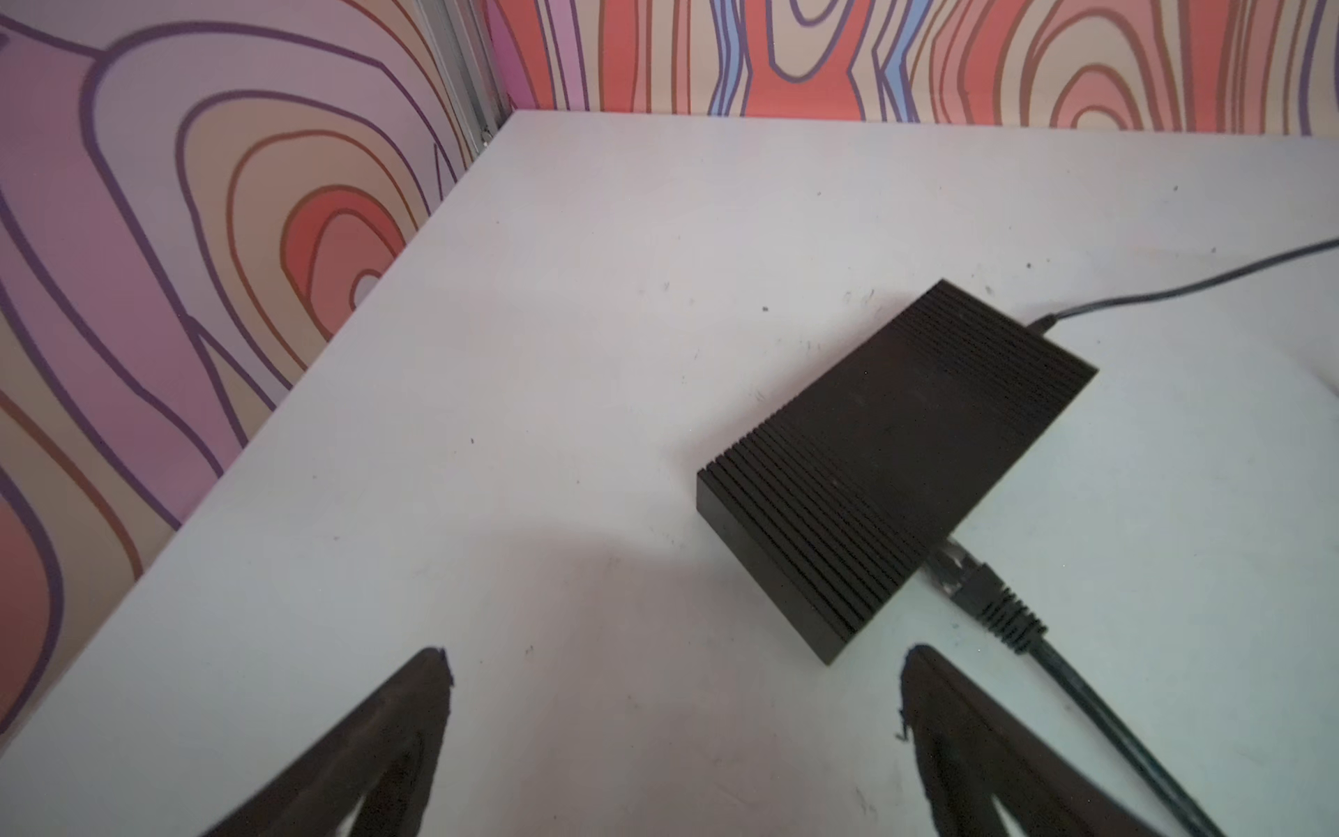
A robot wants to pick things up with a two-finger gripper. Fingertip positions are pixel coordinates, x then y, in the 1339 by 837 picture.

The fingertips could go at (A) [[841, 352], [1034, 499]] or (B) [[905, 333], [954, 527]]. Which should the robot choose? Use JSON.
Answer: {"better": "A", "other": "too_narrow"}

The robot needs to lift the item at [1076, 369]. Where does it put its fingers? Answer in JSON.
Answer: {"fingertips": [[803, 381], [998, 541]]}

